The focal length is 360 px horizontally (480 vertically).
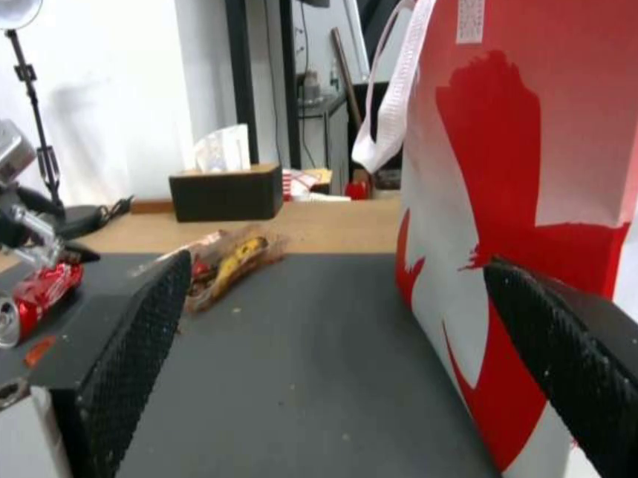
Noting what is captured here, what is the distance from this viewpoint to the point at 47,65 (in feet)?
2.844

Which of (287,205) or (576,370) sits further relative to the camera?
(287,205)

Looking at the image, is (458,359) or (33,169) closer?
(458,359)

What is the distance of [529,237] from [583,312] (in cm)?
10.9

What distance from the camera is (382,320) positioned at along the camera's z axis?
43.2 cm

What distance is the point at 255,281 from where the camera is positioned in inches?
20.86

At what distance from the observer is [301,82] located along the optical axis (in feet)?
6.358

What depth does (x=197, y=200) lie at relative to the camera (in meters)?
0.763

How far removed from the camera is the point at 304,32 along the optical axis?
2.503 metres

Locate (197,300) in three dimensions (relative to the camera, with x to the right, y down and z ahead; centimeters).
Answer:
(-15.9, 6.1, 46.4)

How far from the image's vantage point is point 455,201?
0.266 metres

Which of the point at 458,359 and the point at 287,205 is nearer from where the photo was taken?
the point at 458,359

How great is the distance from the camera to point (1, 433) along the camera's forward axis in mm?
63

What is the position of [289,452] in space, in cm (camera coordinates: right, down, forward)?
(-2.5, 13.2, 29.3)

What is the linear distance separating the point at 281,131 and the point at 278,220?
681 millimetres

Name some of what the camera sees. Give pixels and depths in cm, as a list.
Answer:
- dark mat (305, 366): 37.6 cm

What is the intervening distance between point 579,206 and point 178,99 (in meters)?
0.808

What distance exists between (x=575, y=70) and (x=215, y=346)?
374 mm
